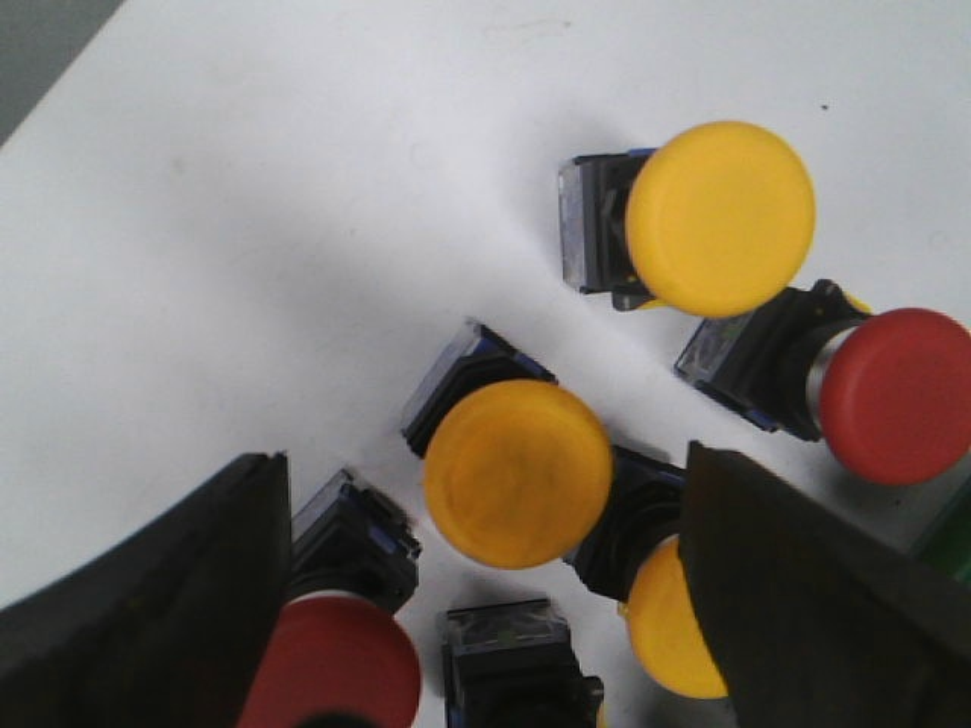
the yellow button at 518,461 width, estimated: 0.038 m.
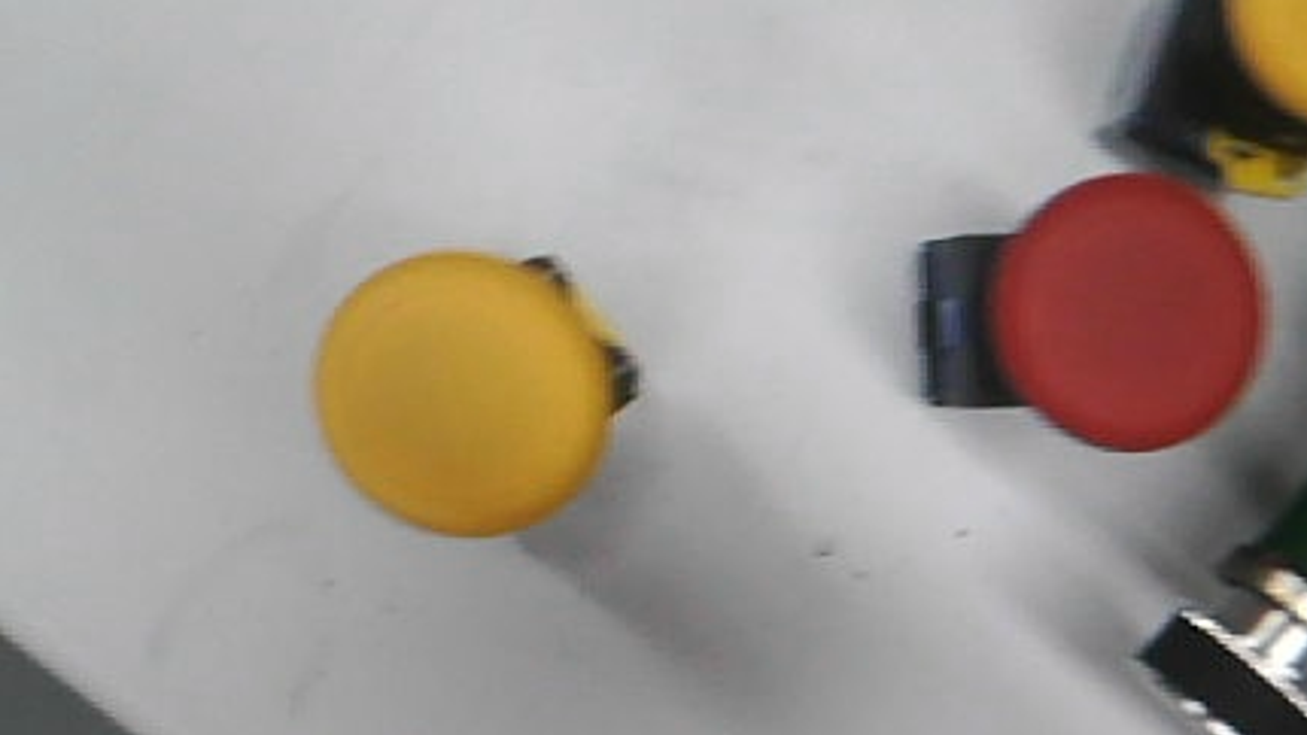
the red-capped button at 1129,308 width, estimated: 0.038 m.
